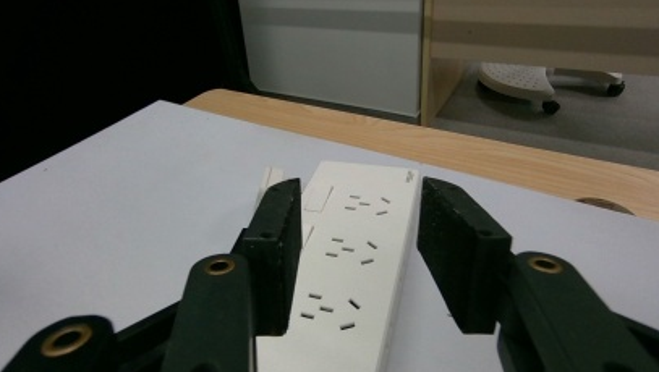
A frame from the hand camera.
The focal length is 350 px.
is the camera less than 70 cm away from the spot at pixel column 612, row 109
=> No
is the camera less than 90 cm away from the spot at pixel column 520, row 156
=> Yes
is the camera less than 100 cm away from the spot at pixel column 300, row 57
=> No
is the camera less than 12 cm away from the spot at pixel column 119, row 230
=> No
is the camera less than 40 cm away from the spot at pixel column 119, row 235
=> Yes
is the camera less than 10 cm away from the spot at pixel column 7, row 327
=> No
